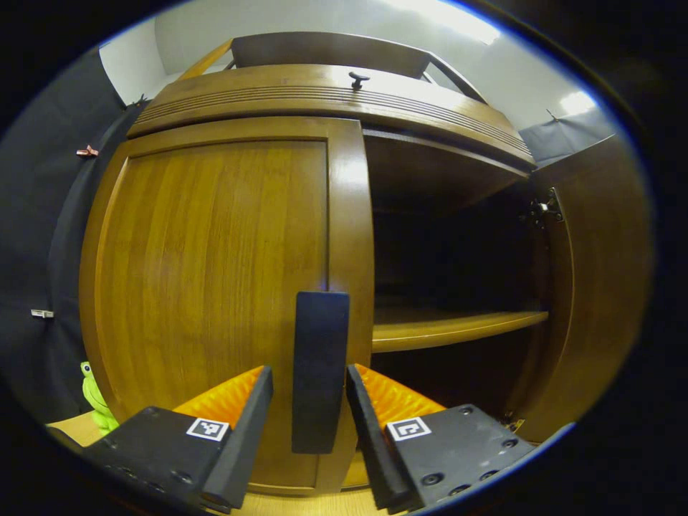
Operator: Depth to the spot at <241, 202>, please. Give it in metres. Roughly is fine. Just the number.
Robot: 0.15
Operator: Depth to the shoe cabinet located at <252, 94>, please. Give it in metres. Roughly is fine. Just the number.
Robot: 0.18
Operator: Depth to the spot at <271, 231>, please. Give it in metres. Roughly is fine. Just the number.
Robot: 0.15
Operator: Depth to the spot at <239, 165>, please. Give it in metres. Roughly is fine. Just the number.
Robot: 0.16
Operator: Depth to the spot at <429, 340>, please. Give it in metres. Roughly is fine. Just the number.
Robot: 0.20
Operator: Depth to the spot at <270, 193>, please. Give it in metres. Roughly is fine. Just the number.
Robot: 0.16
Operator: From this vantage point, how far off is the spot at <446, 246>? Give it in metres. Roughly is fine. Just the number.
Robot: 0.50
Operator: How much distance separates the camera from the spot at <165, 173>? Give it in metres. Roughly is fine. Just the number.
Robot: 0.15
